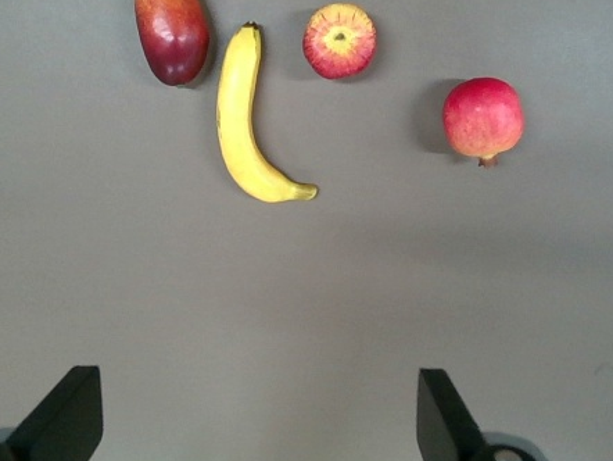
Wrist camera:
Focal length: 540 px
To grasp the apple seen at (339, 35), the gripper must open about 6.7 centimeters.
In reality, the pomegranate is 7.5 centimeters wide.
